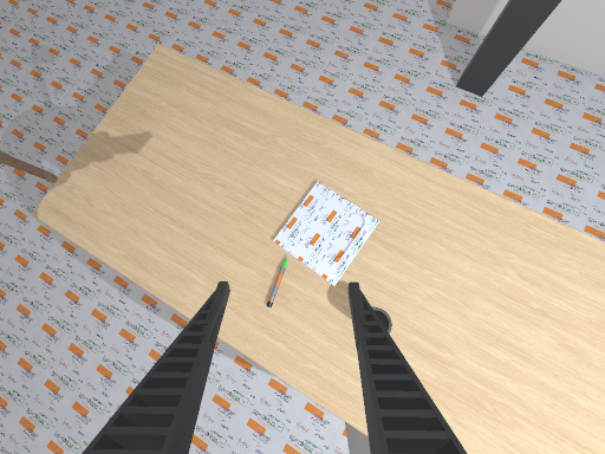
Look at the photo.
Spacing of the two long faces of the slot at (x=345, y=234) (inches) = 1.4 in
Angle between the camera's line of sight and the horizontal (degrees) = 77°
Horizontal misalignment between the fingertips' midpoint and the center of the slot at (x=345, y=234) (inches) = 4.6 in
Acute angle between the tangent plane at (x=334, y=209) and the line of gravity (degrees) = 90°
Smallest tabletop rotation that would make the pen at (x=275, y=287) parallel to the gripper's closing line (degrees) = 70°
